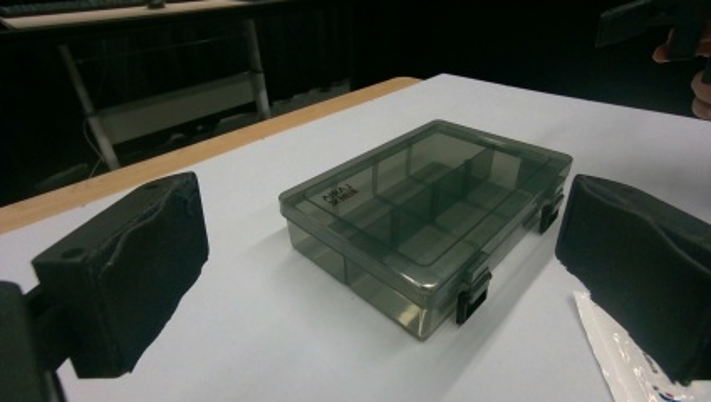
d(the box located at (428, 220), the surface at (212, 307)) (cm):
17.1
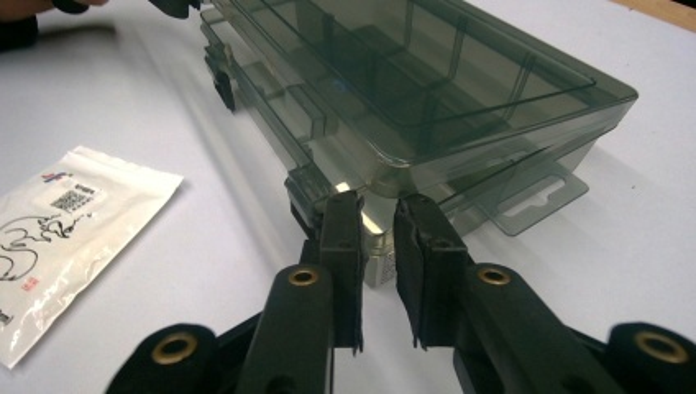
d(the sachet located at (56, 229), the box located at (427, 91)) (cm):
20.7
